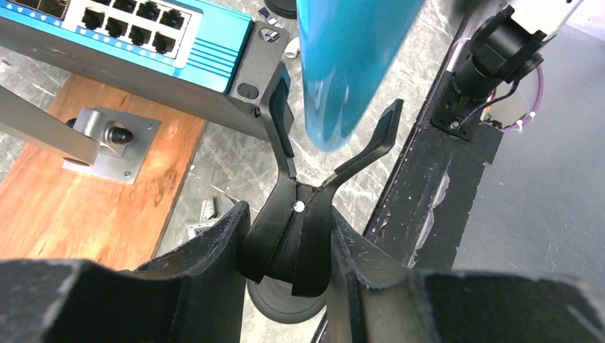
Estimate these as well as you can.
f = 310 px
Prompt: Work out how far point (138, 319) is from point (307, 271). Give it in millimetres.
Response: 66 millimetres

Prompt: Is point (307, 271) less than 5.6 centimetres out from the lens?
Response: no

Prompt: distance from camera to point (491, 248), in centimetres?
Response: 42.8 centimetres

